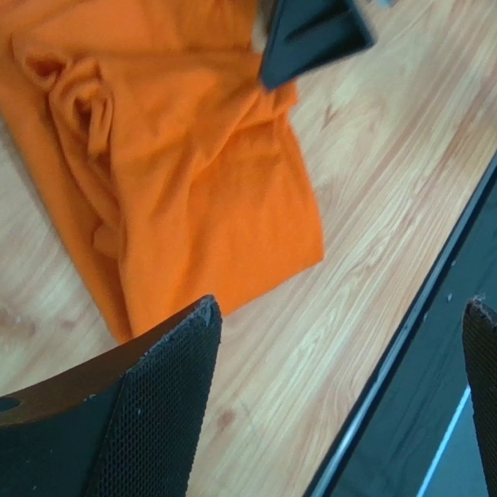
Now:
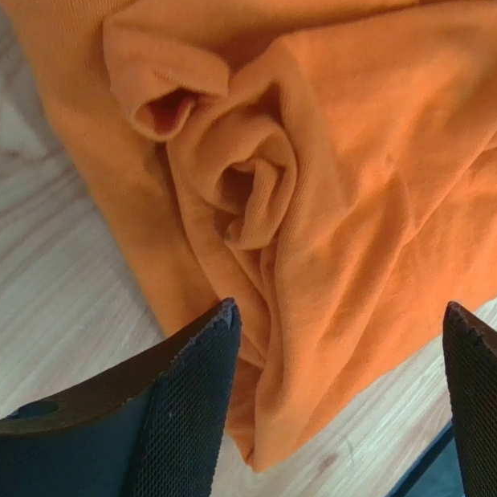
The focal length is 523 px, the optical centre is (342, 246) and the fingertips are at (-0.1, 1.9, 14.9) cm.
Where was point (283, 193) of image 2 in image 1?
[107, 115]
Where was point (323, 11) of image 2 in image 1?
[133, 52]
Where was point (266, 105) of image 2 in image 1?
[94, 74]
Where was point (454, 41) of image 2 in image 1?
[210, 65]
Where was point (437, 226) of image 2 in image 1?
[232, 170]
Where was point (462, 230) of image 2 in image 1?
[252, 174]
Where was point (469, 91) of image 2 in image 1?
[229, 92]
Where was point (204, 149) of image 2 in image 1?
[64, 94]
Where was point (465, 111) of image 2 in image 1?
[228, 100]
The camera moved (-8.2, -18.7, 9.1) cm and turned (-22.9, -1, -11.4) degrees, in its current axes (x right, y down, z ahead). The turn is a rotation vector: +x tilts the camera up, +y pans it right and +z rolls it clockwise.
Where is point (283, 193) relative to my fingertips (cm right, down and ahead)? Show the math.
Match in image 1: (107, 115)
Lens distortion: small
Without the rotation = (107, 115) rotated by (22.9, 1, 11.4) degrees = (125, -203)
Disparity in y = -203 - 193 = -396 px
Pixels from centre = -203 - 246 = -449 px
Depth = (focal length * move down - pixels from centre * move ahead) / disparity = (523 * (-18.7) - (-449) * 9.1) / (-396) = (-9780.1 - (-4085.9)) / (-396) = -5694.2 / (-396) = 14.4 cm
Right of the camera = (x - centre x) * depth / focal length = (283 - 342) * 14.4 / 523 = -1.6 cm
Down from the camera = (y - centre y) * depth / focal length = (193 - 246) * 14.4 / 523 = -1.5 cm
Offset = (right, down, depth) - fingertips = (-1.6, -1.5, 14.4) - (-0.1, 1.9, 14.9) = (-1.5, -3.4, -0.5) cm
If I closed now, would that point be between the fingertips? no
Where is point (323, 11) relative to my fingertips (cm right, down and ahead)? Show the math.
Match in image 1: (133, 52)
Lens distortion: small
Without the rotation = (133, 52) rotated by (22.9, 1, 11.4) degrees = (161, -297)
Disparity in y = -297 - 11 = -308 px
Pixels from centre = -297 - 246 = -543 px
Depth = (focal length * move down - pixels from centre * move ahead) / disparity = (523 * (-18.7) - (-543) * 9.1) / (-308) = (-9780.1 - (-4941.3)) / (-308) = -4838.8 / (-308) = 15.7 cm
Right of the camera = (x - centre x) * depth / focal length = (323 - 342) * 15.7 / 523 = -0.6 cm
Down from the camera = (y - centre y) * depth / focal length = (11 - 246) * 15.7 / 523 = -7.1 cm
Offset = (right, down, depth) - fingertips = (-0.6, -7.1, 15.7) - (-0.1, 1.9, 14.9) = (-0.5, -9.0, 0.8) cm
If I closed now, would that point be between the fingertips? no
